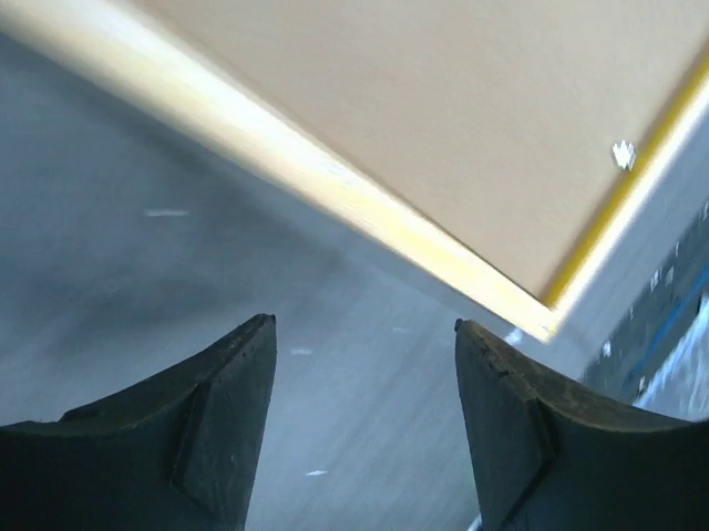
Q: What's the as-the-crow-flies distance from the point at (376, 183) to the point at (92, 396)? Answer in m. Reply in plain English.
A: A straight line from the point at (376, 183) to the point at (92, 396) would be 0.110 m long.
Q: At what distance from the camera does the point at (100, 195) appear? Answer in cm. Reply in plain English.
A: Seen from the camera, the point at (100, 195) lies at a depth of 12.6 cm.
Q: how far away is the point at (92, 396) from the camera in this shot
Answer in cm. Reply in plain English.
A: Relative to the camera, the point at (92, 396) sits at a depth of 14.7 cm.
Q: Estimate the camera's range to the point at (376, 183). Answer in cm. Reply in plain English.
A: The depth of the point at (376, 183) is 15.8 cm.
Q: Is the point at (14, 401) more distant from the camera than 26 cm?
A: Nope.
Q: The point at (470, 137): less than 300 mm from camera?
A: Yep.
